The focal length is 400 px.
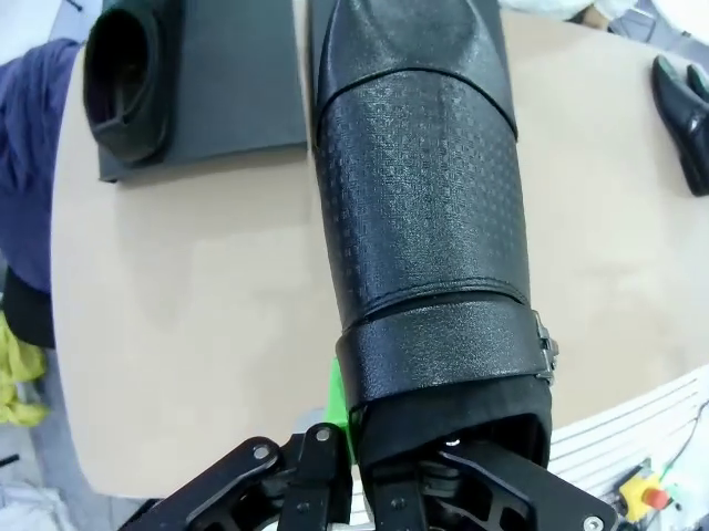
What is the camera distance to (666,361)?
460mm

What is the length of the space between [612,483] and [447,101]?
0.779m

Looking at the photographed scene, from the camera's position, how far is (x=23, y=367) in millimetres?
1028

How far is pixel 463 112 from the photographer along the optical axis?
0.115m

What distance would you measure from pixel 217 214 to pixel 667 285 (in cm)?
61.9

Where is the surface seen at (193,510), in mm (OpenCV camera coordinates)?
(-40, 58, 81)

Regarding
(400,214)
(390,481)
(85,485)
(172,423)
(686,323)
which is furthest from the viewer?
(85,485)

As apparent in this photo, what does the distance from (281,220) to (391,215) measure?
1.058 ft

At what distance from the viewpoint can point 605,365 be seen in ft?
1.460

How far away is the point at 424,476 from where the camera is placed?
0.309 feet

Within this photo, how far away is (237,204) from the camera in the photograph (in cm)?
41.2

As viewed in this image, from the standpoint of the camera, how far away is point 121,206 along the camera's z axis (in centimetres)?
39.5

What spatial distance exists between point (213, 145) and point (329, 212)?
277 millimetres

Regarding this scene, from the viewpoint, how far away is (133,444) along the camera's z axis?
1.208 feet

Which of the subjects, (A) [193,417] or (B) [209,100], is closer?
(B) [209,100]

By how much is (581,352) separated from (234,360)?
1.339 feet

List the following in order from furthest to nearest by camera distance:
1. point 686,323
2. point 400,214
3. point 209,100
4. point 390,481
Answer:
point 686,323 → point 209,100 → point 400,214 → point 390,481

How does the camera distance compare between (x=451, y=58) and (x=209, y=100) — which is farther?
(x=209, y=100)

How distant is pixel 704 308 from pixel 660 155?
26.1cm

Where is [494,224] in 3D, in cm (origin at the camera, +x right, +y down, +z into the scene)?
(3.9, -1.4, 11.0)

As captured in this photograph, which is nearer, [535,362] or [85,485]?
[535,362]

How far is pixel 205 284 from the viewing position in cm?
39.9

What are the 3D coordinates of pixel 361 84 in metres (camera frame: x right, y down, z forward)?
(0.002, -0.059, 0.117)
